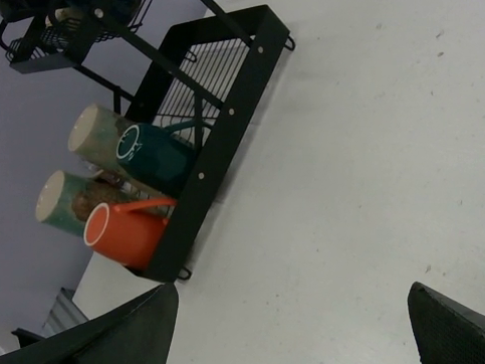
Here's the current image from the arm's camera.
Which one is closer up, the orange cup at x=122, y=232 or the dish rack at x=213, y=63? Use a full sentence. In the comparison between the orange cup at x=122, y=232 and the dish rack at x=213, y=63, the closer to the camera is the orange cup.
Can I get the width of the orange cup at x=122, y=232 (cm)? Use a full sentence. The true width of the orange cup at x=122, y=232 is 8.7 cm.
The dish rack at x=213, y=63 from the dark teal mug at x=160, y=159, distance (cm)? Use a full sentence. A straight line from the dish rack at x=213, y=63 to the dark teal mug at x=160, y=159 would be 28.8 cm long.
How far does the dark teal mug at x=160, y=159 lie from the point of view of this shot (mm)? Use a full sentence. The dark teal mug at x=160, y=159 is at a depth of 488 mm.
